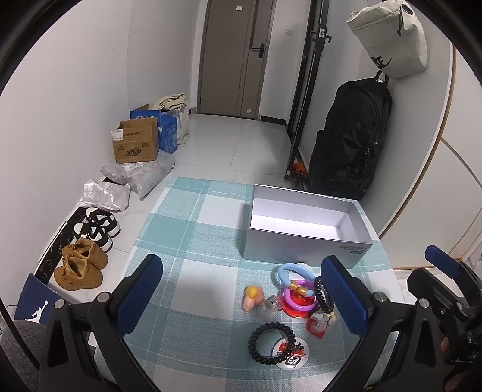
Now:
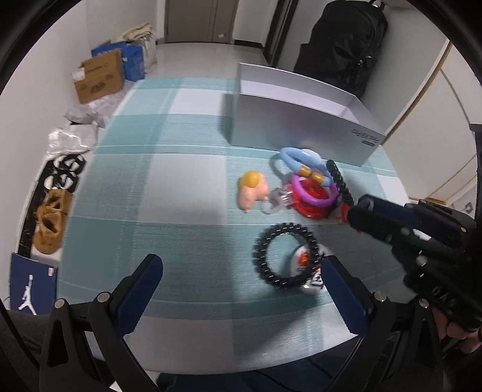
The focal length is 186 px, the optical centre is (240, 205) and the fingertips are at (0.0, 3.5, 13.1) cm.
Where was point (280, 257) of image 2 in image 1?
[266, 344]
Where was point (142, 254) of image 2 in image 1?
[171, 330]
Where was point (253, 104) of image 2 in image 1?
[259, 235]
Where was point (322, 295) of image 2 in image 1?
[295, 371]
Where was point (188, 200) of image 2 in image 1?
[207, 299]
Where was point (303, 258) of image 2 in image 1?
[282, 346]
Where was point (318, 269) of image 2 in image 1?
[293, 354]
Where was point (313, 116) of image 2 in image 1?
[306, 241]
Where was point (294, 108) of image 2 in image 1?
[290, 237]
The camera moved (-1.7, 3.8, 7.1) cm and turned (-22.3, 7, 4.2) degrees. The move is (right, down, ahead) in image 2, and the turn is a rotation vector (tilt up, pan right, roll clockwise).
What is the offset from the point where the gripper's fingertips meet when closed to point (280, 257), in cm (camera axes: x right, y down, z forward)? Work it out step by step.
Same point in image 1: (266, 344)
Lens distortion: too large to triangulate
Depth ≈ 14.0 cm
Right of the camera ≈ 3.1 cm
Down from the camera ≈ 4.1 cm
From the fingertips = (right, down, depth) - fingertips = (3.1, 4.1, 14.0) - (0.0, 3.5, 13.1) = (3.1, 0.6, 0.9) cm
Is that point where the fingertips would close? maybe
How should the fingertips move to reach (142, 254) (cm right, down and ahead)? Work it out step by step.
Same point in image 1: (171, 330)
Lens distortion: too large to triangulate
Depth ≈ 12.2 cm
Right of the camera ≈ -7.4 cm
Down from the camera ≈ 3.6 cm
From the fingertips = (right, down, depth) - fingertips = (-7.4, 3.6, 12.2) - (0.0, 3.5, 13.1) = (-7.4, 0.1, -0.9) cm
Is that point where the fingertips would close? no
